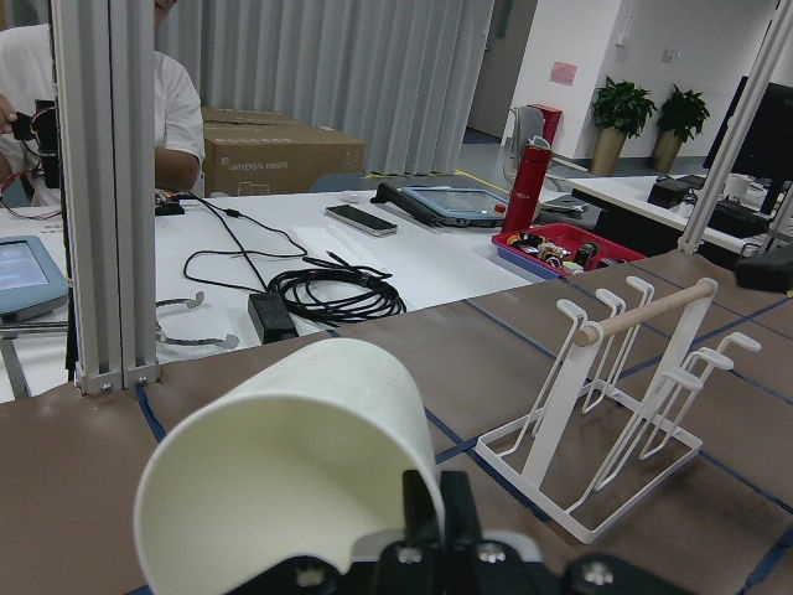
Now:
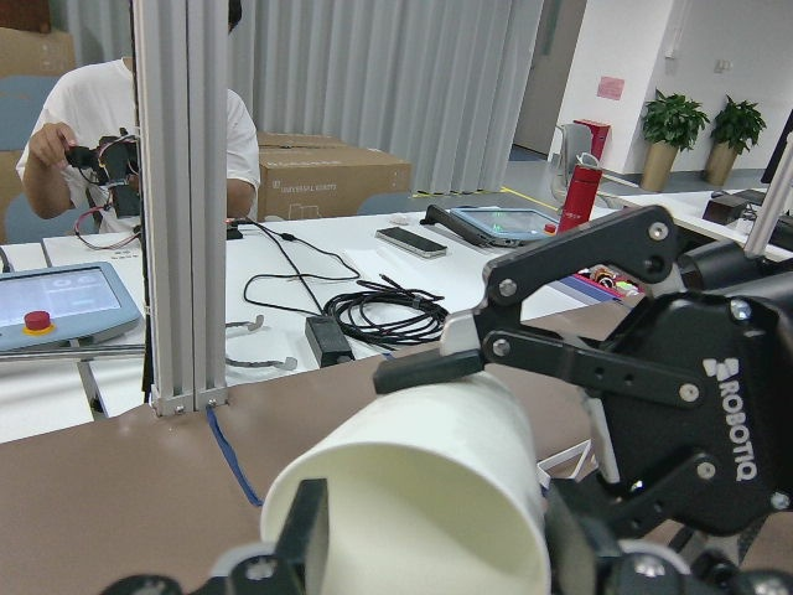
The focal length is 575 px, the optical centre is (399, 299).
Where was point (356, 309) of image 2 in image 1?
[301, 286]
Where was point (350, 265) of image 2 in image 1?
[297, 243]
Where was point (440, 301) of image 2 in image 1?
[388, 279]
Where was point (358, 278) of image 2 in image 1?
[305, 255]
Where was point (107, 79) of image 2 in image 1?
[41, 42]
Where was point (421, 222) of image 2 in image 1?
[372, 200]
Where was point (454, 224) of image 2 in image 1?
[404, 203]
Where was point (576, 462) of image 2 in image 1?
[517, 436]
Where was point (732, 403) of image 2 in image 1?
moved
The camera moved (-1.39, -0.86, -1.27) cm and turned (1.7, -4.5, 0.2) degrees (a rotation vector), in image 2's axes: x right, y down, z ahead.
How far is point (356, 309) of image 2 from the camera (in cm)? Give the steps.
Same point in image 1: (301, 286)
Lens distortion: small
Without the rotation = (301, 286) rotated by (-1.7, 4.5, -0.2) degrees = (347, 303)
Shift in x = 347 − 356 = -9 px, too small to triangulate
Depth ≈ 98.8 cm
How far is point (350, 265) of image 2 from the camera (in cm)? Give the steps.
Same point in image 1: (297, 243)
Lens distortion: small
Without the rotation = (297, 243) rotated by (-1.7, 4.5, -0.2) degrees = (343, 261)
Shift in x = 343 − 350 = -7 px, too small to triangulate
Depth ≈ 116.2 cm
